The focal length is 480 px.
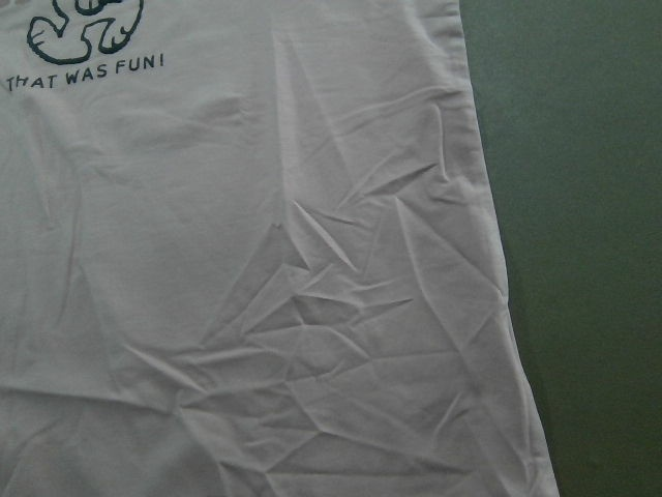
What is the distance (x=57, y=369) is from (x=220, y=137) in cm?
15.5

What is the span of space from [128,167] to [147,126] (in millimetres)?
28

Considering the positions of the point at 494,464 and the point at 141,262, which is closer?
the point at 494,464

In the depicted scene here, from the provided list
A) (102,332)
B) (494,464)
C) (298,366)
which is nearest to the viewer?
(494,464)

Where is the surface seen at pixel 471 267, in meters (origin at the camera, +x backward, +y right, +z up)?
(-0.238, 0.069, -0.010)

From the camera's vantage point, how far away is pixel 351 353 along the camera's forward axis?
23.5 centimetres

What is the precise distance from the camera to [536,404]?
0.709 ft

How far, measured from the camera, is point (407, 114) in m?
0.270

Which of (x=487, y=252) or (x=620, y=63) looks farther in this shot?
(x=620, y=63)

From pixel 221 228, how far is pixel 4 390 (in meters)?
0.142

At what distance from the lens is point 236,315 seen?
0.815 ft

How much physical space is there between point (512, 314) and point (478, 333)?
0.065ft

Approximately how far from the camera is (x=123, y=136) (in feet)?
0.961

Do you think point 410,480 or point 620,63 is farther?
point 620,63

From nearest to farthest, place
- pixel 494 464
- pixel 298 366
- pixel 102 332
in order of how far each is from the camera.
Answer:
pixel 494 464
pixel 298 366
pixel 102 332

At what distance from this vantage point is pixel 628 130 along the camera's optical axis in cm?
24.8

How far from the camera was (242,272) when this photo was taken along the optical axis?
255mm

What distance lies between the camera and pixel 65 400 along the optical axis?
24.8 cm

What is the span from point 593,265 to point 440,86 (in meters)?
0.126

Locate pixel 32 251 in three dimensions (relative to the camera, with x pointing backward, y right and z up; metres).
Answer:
(-0.278, -0.174, -0.002)

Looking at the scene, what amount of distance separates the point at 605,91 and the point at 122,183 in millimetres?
276

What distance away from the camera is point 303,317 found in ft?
0.796

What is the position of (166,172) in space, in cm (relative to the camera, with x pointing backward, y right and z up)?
(-28.0, -9.7, 4.4)
